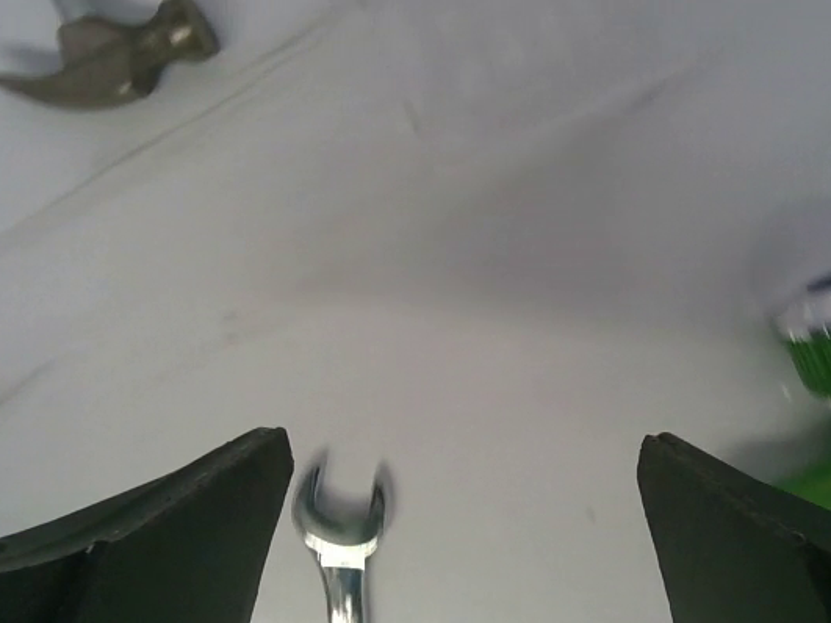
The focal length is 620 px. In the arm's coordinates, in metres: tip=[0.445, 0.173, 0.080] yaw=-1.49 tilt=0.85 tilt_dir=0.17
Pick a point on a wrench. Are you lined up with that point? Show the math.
Wrench: pixel (343, 545)
Spot straight below the gripper: (479, 417)
Gap right in the picture ≈ -0.048 m
Gap up in the picture ≈ -0.046 m
Picture right, in the arm's axes = (cos(yaw), sin(yaw)) = (cos(-1.49), sin(-1.49)) = (0.081, -0.997)
Picture up, in the arm's axes = (-sin(yaw), cos(yaw)) = (0.997, 0.081)
Move = gap right · picture right + gap up · picture up = -0.048 · (0.081, -0.997) + (-0.046) · (0.997, 0.081) = (-0.050, 0.044) m
Goal = tip + move = (0.445, 0.173) + (-0.050, 0.044) = (0.395, 0.217) m
Length of the move = √((-0.050)² + 0.044²) = 0.067 m
Lined up (within 0.02 m)? 0.067 ≥ 0.02, so no
